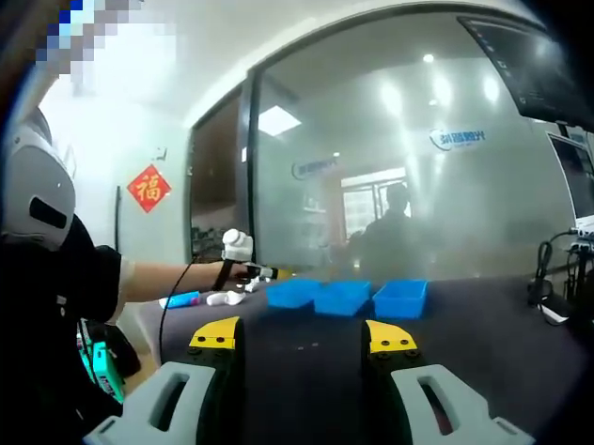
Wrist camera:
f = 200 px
the spot at x=268, y=263 z-depth (inches) = 41
Euclidean distance the spot at x=461, y=191 to the spot at x=339, y=352 (inches) = 25
camera depth of the spot at x=382, y=336 (inches) = 3
the spot at x=461, y=191 depth from viewpoint (inches) = 20
more remote of the spot at x=311, y=187 and the spot at x=215, y=230 = spot at x=215, y=230
distance to the spot at x=288, y=344 minus distance to the spot at x=339, y=352 (inches) = 2
Distance (the spot at x=311, y=187, the spot at x=382, y=336) (inches) = 33
